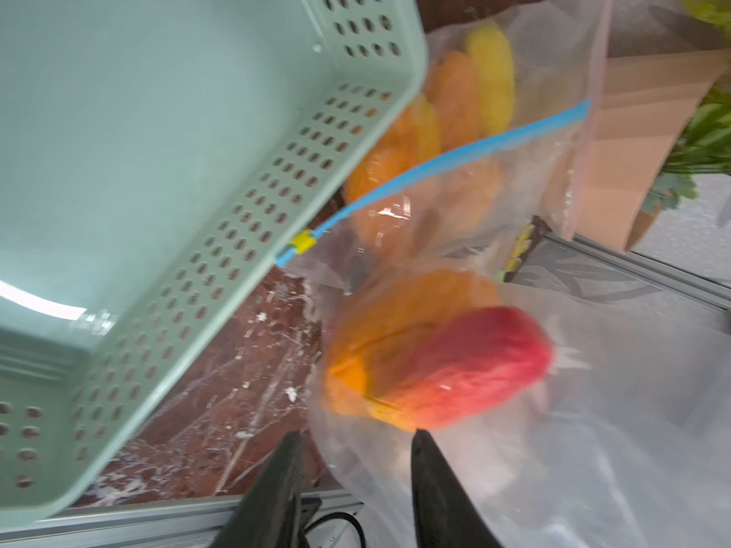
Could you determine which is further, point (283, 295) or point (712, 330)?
point (712, 330)

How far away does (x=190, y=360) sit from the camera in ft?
0.58

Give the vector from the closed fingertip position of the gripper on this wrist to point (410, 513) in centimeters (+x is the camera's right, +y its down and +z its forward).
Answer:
(3.6, 11.9, 13.8)

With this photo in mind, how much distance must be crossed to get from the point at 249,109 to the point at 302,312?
0.19 m

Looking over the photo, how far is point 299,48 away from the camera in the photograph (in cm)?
21.6

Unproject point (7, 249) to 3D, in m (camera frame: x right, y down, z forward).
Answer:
(-0.201, -0.013, 0.165)

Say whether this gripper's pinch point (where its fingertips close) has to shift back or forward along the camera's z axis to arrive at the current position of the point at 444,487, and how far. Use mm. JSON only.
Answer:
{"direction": "back", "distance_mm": 25}

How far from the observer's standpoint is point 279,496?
0.227 ft

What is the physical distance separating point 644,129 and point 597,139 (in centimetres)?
3.6

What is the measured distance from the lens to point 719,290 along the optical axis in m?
0.59

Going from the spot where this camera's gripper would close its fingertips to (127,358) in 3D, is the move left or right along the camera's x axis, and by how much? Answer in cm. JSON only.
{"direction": "left", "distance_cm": 15.3}

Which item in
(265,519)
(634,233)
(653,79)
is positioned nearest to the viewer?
(265,519)

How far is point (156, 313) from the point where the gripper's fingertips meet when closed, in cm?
17.7

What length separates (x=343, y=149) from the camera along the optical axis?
201mm

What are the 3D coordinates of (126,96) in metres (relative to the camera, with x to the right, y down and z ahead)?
(-0.136, -0.095, 0.169)

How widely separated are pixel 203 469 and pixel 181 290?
0.825 feet

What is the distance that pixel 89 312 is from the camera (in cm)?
20.4

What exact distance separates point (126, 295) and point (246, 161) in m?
0.12

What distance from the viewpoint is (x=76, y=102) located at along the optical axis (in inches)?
6.21

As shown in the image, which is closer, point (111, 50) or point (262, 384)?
point (111, 50)

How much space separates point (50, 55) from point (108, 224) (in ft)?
0.28

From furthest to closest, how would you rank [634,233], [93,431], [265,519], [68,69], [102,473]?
[634,233] > [102,473] > [93,431] > [68,69] > [265,519]

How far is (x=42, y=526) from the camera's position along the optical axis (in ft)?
0.83

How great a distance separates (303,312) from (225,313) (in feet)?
0.52

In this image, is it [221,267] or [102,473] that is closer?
[221,267]

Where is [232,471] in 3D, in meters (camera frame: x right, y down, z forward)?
(-0.167, 0.231, 0.380)

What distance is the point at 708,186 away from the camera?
1.573 ft
